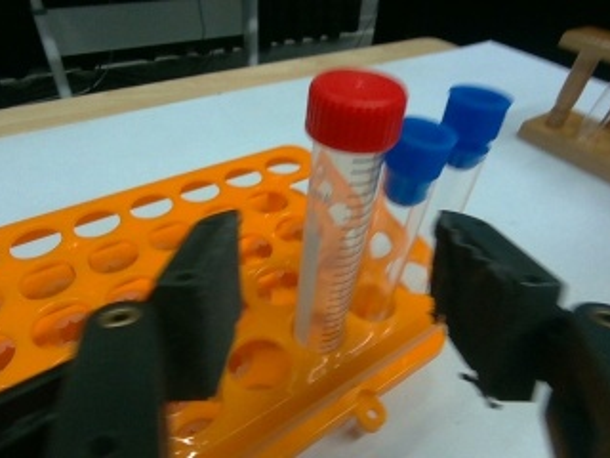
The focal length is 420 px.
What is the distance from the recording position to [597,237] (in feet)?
0.853

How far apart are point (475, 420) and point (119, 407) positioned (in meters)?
0.156

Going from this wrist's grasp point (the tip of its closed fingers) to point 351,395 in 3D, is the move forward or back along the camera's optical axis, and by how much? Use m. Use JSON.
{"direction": "forward", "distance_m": 0.033}

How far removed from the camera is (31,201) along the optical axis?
246 mm

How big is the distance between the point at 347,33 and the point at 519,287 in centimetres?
271.7

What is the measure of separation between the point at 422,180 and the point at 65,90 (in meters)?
1.662

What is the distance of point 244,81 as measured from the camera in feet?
1.496

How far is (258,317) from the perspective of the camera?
0.137 metres

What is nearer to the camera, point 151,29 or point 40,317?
point 40,317

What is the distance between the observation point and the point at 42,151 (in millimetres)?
288

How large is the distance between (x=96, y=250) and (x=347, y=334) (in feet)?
0.323

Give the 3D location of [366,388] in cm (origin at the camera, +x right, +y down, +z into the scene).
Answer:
(2.2, 5.8, 15.0)

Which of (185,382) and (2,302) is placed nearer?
(185,382)

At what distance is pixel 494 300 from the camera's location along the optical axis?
7.5 centimetres

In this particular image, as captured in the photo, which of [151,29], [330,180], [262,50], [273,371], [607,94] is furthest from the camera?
[262,50]

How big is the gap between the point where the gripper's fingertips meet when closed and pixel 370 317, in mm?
35

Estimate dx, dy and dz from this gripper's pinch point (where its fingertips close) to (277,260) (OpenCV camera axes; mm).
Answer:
(-19, 4, 44)

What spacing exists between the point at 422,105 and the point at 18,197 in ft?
1.094

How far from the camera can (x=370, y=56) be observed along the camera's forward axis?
1.785ft

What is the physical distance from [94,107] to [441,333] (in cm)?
36.6

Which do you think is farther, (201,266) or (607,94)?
(607,94)

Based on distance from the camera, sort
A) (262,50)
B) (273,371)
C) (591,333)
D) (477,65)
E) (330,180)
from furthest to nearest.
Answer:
1. (262,50)
2. (477,65)
3. (273,371)
4. (330,180)
5. (591,333)

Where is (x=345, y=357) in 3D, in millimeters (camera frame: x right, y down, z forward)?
(13, 40, 129)

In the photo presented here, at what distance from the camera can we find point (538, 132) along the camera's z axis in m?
0.340

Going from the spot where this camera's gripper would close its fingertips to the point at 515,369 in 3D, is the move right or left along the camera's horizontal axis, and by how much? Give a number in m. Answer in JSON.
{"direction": "right", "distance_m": 0.030}

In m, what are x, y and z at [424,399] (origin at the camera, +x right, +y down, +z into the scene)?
(0.049, 0.070, 0.170)

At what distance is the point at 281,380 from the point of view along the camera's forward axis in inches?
4.75
